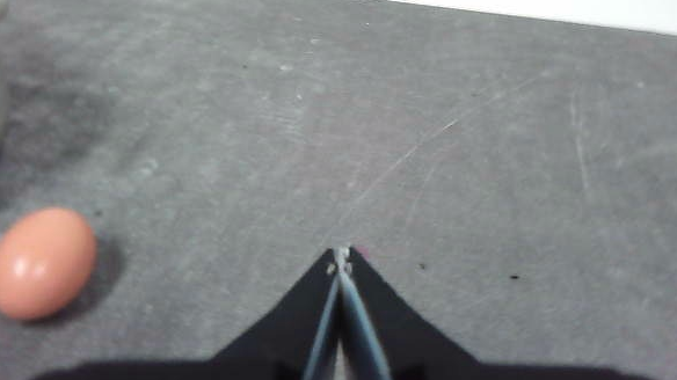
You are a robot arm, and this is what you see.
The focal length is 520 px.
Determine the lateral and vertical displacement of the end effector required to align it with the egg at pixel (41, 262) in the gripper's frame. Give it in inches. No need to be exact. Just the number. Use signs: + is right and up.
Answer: [-5, -2]
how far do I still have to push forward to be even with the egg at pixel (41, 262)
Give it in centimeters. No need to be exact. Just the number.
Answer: 9
